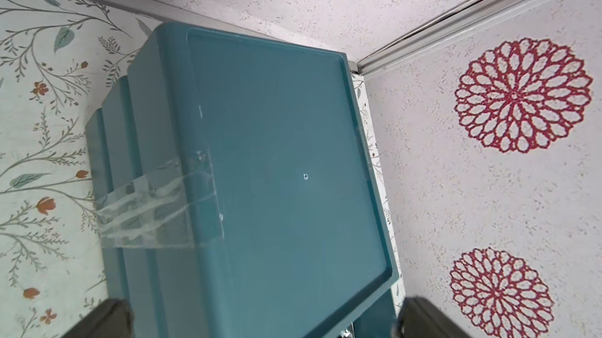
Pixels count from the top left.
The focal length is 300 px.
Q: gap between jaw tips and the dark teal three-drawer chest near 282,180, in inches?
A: It's 4.5 inches.
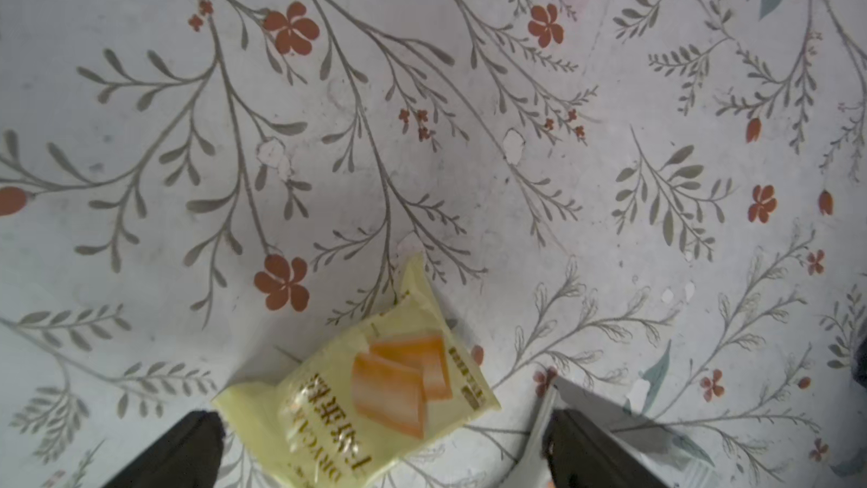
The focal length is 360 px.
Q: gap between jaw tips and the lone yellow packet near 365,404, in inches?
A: It's 0.6 inches.
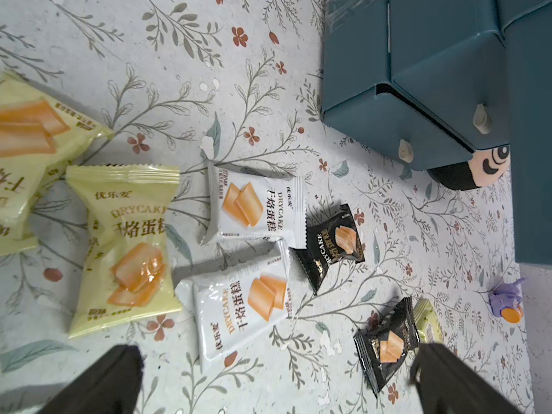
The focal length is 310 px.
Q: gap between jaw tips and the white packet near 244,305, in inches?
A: It's 4.3 inches.
